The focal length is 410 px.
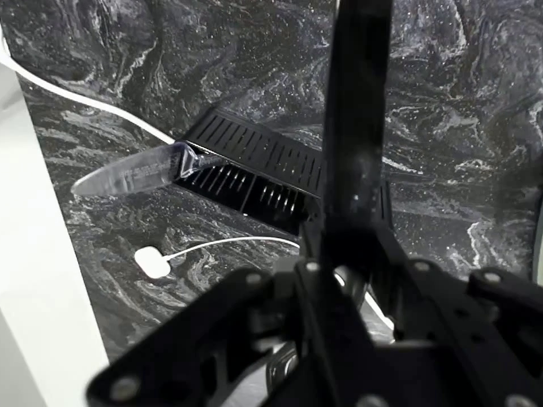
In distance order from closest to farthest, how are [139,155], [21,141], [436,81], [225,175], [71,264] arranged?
[139,155]
[436,81]
[225,175]
[21,141]
[71,264]

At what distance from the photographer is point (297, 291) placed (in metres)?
0.120

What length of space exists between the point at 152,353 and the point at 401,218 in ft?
1.667

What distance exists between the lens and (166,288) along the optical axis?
75.7 centimetres

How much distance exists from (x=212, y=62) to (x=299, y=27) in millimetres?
111

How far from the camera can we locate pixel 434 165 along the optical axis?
1.657 ft

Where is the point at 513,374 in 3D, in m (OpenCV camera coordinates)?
(0.044, 0.031, 0.077)

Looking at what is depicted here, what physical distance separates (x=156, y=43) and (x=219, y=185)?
0.610 feet

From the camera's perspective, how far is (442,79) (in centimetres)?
44.8

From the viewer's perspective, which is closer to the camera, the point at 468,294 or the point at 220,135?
the point at 468,294

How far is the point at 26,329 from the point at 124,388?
0.717m

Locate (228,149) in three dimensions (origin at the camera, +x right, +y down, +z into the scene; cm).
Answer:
(-4.7, -5.9, 45.1)

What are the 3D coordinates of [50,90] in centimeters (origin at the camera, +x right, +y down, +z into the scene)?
(-30.5, -15.6, 56.9)

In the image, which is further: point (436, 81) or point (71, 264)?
point (71, 264)

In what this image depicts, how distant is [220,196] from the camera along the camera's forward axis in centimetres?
47.8

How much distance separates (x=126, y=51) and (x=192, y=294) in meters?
0.427

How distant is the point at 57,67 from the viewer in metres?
0.548

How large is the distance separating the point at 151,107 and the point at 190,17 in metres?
0.133

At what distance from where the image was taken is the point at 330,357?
8.2 cm

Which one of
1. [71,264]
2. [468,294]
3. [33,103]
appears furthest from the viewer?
[71,264]

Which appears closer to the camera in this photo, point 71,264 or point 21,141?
point 21,141

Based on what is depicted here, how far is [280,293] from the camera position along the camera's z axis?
0.123 meters

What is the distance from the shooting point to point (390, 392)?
0.238 feet
